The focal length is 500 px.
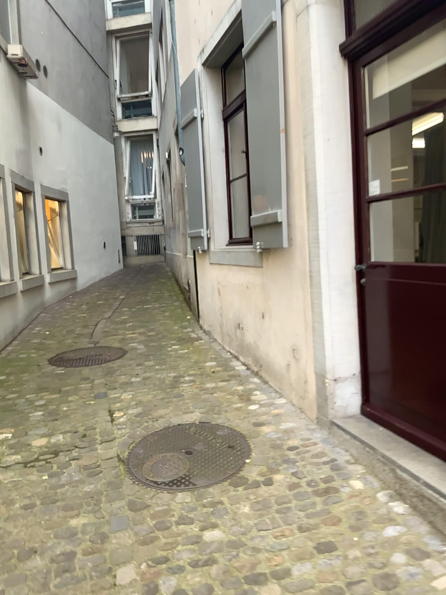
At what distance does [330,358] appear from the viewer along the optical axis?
289 cm

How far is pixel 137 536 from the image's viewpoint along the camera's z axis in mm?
2156

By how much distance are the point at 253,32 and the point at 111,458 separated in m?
2.85

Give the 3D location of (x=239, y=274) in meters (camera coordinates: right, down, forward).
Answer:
(0.15, -0.14, 4.23)

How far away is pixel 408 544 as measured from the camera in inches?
79.5

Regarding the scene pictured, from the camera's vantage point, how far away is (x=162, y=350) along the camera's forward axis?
477cm

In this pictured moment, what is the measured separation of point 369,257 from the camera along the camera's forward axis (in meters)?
2.83

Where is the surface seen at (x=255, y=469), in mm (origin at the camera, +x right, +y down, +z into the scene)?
(176, 940, 2613)

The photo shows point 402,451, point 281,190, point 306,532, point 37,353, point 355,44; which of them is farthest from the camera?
point 37,353

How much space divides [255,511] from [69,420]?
1.57m

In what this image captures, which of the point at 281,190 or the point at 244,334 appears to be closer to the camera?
the point at 281,190

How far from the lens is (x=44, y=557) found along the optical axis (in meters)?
2.08

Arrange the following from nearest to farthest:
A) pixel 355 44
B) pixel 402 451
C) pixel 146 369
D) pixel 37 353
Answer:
1. pixel 402 451
2. pixel 355 44
3. pixel 146 369
4. pixel 37 353

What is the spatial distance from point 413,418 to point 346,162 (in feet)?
4.65

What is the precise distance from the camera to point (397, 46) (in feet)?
8.26

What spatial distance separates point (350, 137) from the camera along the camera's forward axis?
108 inches

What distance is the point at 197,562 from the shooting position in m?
2.00

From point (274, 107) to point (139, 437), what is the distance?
2.21 meters

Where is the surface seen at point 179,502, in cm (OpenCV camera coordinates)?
(-21, 101, 238)

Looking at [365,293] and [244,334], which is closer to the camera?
[365,293]

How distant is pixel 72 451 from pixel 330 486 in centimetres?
149

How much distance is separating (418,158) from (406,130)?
195 millimetres
